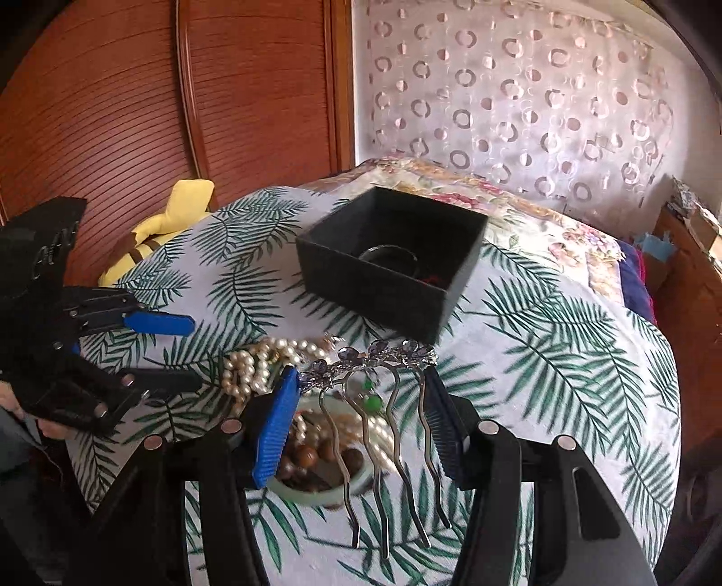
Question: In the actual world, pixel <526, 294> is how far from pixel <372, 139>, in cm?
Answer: 220.9 cm

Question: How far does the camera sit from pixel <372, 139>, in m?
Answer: 1.990 m

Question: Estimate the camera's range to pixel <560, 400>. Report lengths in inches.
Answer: 6.2 in

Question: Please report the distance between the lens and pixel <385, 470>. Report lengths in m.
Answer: 0.139 m

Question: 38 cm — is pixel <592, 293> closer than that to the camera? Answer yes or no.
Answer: yes

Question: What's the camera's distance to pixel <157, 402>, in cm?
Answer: 16.7 cm

